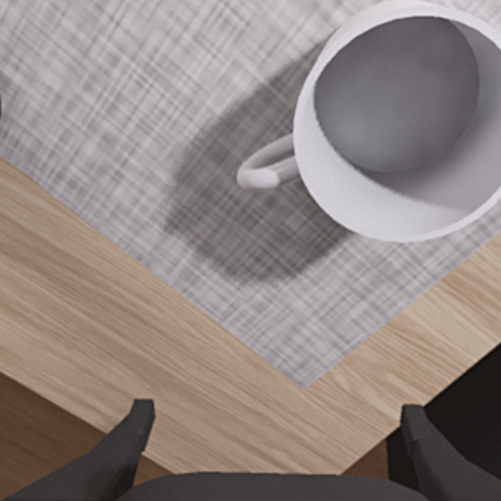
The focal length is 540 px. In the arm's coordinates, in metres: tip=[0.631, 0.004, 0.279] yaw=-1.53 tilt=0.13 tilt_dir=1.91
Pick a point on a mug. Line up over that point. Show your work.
Mug: pixel (406, 122)
Going straight down, the gripper lands at: (317, 197)
Error right in the image ≈ 0.044 m
Error up in the image ≈ 0.044 m
Image right, in the arm's axes = (cos(yaw), sin(yaw)) = (cos(-1.53), sin(-1.53)) = (0.041, -0.999)
Image up, in the arm's axes = (-sin(yaw), cos(yaw)) = (0.999, 0.041)
Move = error right · image right + error up · image up = 0.044 · (0.041, -0.999) + 0.044 · (0.999, 0.041) = (0.046, -0.042) m
Goal = tip + move = (0.631, 0.004) + (0.046, -0.042) = (0.677, -0.038) m
Distance to move = √(0.046² + (-0.042)²) = 0.062 m
Lined up already (within 0.02 m)? 0.062 ≥ 0.02, so no
